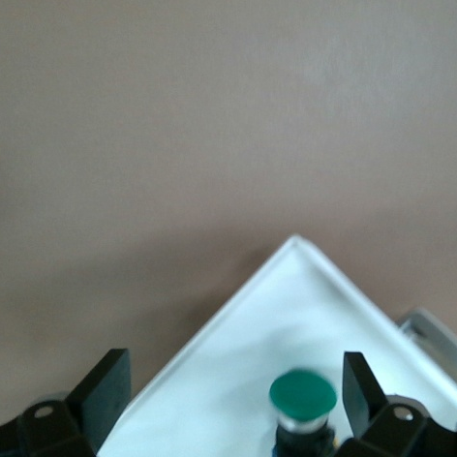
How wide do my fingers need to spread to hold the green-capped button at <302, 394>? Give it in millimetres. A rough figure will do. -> About 35 mm.
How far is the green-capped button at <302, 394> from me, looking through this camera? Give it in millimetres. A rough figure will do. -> About 223 mm.
